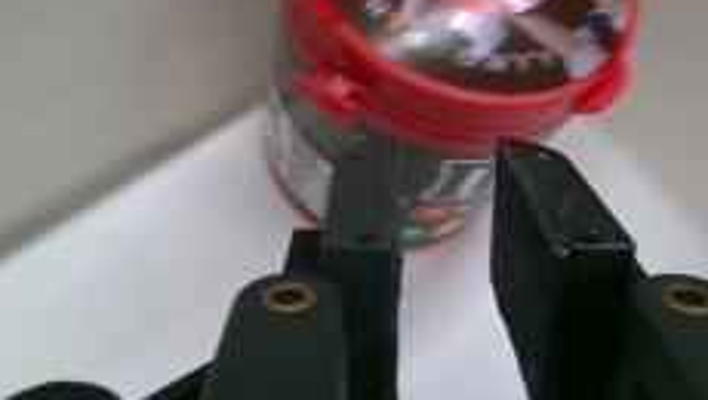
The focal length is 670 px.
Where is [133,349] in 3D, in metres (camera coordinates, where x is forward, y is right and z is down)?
(0.162, -0.052, 0.036)

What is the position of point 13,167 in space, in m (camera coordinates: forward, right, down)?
(0.150, -0.075, -0.007)

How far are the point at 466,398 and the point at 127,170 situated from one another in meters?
0.10

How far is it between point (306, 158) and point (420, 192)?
0.095ft

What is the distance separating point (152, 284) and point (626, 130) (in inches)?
5.77

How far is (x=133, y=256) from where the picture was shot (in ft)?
0.56

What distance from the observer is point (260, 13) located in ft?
0.55

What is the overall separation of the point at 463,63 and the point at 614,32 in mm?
34

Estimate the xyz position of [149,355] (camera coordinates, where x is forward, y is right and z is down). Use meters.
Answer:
(0.161, -0.049, 0.037)

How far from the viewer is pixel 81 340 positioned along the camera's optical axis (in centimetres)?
16.1

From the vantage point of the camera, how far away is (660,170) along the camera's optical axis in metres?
0.20

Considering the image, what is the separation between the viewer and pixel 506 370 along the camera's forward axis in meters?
0.17

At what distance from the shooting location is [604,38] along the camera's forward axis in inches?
5.13

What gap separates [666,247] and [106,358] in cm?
15.7

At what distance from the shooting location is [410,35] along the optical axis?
4.90 inches

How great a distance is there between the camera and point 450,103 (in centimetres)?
12.2

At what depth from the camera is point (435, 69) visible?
0.402 feet
